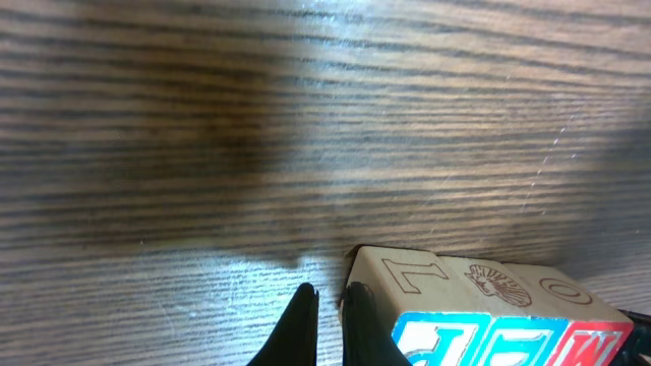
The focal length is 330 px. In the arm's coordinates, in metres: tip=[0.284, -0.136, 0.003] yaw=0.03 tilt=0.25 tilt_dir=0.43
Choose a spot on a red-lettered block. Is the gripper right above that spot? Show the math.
Red-lettered block: at (593, 340)
Going straight down, the gripper lands at: (314, 271)
Gap right in the image ≈ 0.086 m
Gap up in the image ≈ -0.018 m
Image right, in the arm's axes = (cos(yaw), sin(yaw)) = (cos(0.03), sin(0.03)) = (1.000, 0.030)
Image up, in the arm's axes = (-sin(yaw), cos(yaw)) = (-0.030, 1.000)
Move = gap right × image right + gap up × image up = 0.086 × (1.000, 0.030) + (-0.018) × (-0.030, 1.000) = (0.087, -0.015) m
Goal = tip + move = (0.284, -0.136) + (0.087, -0.015) = (0.371, -0.151) m
Length of the move = √(0.087² + (-0.015)²) = 0.088 m
Lined up (within 0.02 m)? 0.088 ≥ 0.02, so no
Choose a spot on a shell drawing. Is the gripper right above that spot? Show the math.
Shell drawing: at (493, 283)
Going straight down, the gripper lands at: (314, 271)
Gap right in the image ≈ 0.057 m
Gap up in the image ≈ -0.003 m
Image right, in the arm's axes = (cos(yaw), sin(yaw)) = (cos(0.03), sin(0.03)) = (1.000, 0.030)
Image up, in the arm's axes = (-sin(yaw), cos(yaw)) = (-0.030, 1.000)
Move = gap right × image right + gap up × image up = 0.057 × (1.000, 0.030) + (-0.003) × (-0.030, 1.000) = (0.057, -0.001) m
Goal = tip + move = (0.284, -0.136) + (0.057, -0.001) = (0.341, -0.137) m
Length of the move = √(0.057² + (-0.001)²) = 0.057 m
Lined up (within 0.02 m)? 0.057 ≥ 0.02, so no
